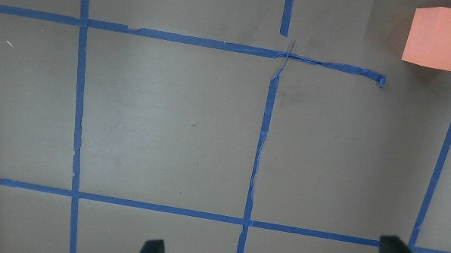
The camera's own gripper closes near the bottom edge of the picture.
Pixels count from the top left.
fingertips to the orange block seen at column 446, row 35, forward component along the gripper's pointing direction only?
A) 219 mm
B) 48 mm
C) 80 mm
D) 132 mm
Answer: A
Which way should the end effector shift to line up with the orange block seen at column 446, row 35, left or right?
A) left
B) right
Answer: B
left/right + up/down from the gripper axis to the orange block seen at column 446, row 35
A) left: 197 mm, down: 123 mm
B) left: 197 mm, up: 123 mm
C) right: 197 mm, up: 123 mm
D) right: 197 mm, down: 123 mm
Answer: C
